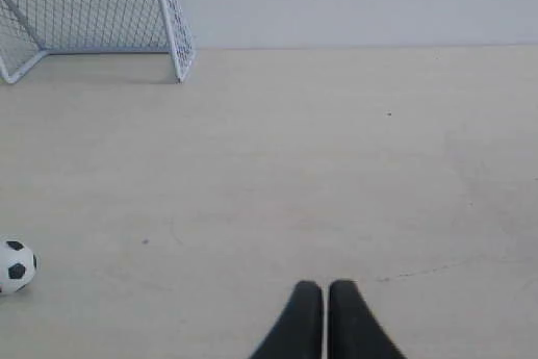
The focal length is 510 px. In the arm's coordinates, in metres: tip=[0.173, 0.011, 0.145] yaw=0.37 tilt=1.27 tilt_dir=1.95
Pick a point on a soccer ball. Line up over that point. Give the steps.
Soccer ball: pixel (17, 257)
Spot straight below the gripper: below the picture
Gap right in the picture ≈ -0.200 m
Gap up in the picture ≈ 0.154 m
Picture right, in the arm's axes = (cos(yaw), sin(yaw)) = (cos(0.37), sin(0.37)) = (0.932, 0.362)
Picture up, in the arm's axes = (-sin(yaw), cos(yaw)) = (-0.362, 0.932)
Move = gap right × picture right + gap up × picture up = -0.200 × (0.932, 0.362) + 0.154 × (-0.362, 0.932) = (-0.242, 0.071) m
Goal = tip + move = (0.173, 0.011) + (-0.242, 0.071) = (-0.069, 0.082) m
Distance to move = √((-0.242)² + 0.071²) = 0.252 m
Lined up to begin with (within 0.02 m)? 0.252 ≥ 0.02, so no
